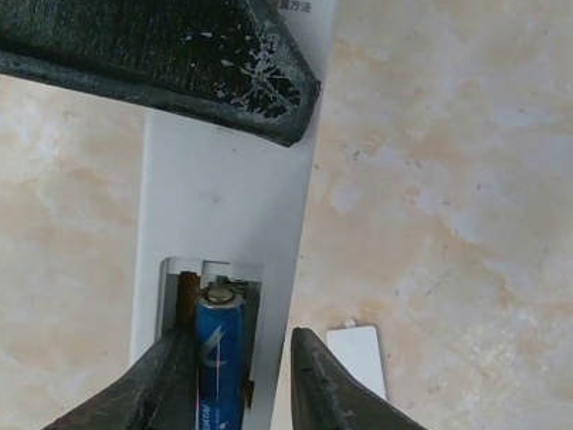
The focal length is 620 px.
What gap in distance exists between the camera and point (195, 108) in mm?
112

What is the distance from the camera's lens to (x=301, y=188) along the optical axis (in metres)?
0.129

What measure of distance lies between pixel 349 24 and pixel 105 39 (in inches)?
7.78

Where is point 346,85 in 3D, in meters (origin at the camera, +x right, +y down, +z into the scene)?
(0.027, -0.059, 0.288)

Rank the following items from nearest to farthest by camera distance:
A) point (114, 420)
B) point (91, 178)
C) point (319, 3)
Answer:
point (114, 420) → point (319, 3) → point (91, 178)

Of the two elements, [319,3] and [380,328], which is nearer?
[319,3]

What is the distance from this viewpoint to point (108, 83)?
0.108 m

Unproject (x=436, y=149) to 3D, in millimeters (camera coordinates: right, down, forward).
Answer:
(67, -29, 284)

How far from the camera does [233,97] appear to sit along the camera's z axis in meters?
0.113

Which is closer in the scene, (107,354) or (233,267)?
(233,267)

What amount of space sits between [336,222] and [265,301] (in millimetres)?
160

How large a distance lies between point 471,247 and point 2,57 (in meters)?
0.230

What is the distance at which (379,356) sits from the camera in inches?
11.48

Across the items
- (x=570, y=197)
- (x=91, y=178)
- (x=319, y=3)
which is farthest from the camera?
(x=91, y=178)

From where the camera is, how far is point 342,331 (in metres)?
0.293

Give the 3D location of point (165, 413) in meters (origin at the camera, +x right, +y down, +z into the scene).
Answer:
(-0.019, 0.031, 0.093)

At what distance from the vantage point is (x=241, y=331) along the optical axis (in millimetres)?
136

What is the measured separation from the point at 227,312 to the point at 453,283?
17.7 centimetres

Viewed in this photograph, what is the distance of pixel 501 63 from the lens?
0.278 meters

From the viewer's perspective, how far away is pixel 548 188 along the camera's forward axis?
0.279 m

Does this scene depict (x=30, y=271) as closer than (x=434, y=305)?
No

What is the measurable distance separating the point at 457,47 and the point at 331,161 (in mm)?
74

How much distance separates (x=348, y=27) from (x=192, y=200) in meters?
0.185
